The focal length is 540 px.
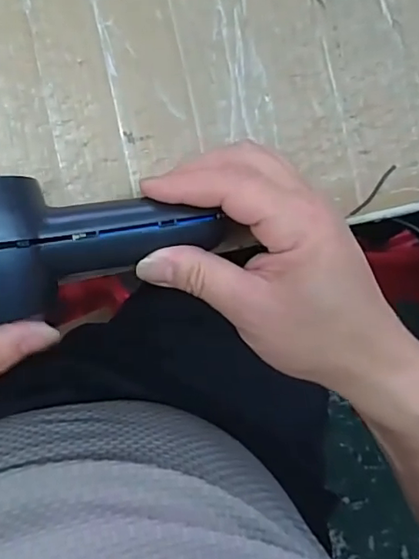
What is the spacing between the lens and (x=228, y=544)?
28.1 cm

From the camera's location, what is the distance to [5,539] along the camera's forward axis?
263 millimetres

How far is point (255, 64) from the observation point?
31.2cm

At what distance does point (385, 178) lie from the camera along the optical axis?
34.5 cm

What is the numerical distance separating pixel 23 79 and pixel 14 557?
0.235 meters

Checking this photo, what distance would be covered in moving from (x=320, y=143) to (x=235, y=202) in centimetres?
10.7

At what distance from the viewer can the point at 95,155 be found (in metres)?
0.287

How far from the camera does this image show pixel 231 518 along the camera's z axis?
0.304 meters

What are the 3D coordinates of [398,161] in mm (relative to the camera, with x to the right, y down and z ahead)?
(113, -75, 347)

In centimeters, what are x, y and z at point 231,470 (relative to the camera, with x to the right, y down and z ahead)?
(0.9, 10.7, 34.2)

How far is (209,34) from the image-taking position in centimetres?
30.2

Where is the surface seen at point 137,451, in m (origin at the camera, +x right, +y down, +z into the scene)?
(-0.044, 0.094, 0.322)

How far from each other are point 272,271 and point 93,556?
15.4 centimetres

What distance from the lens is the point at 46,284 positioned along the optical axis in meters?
0.243

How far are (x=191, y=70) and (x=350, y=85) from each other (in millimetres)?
100

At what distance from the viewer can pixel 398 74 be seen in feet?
1.126

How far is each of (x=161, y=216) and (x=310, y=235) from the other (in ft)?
0.230

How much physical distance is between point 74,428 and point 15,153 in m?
0.174
